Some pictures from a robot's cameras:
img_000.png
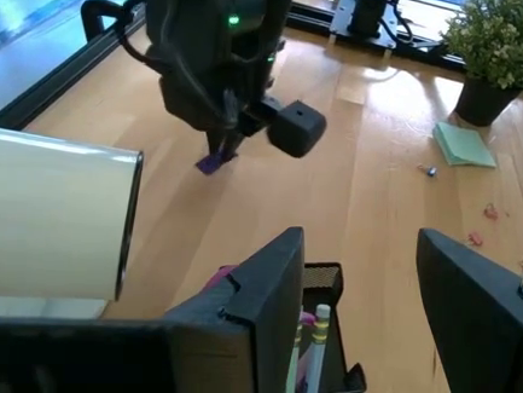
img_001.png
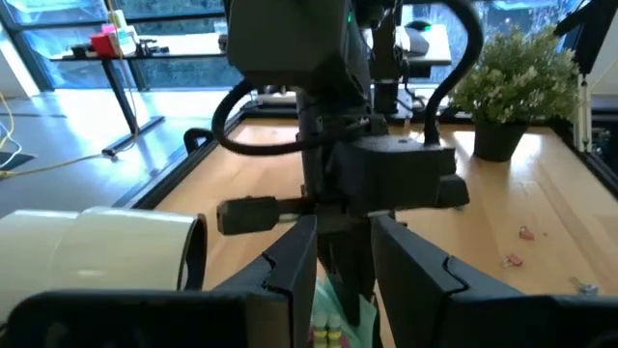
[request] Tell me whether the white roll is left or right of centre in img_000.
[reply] left
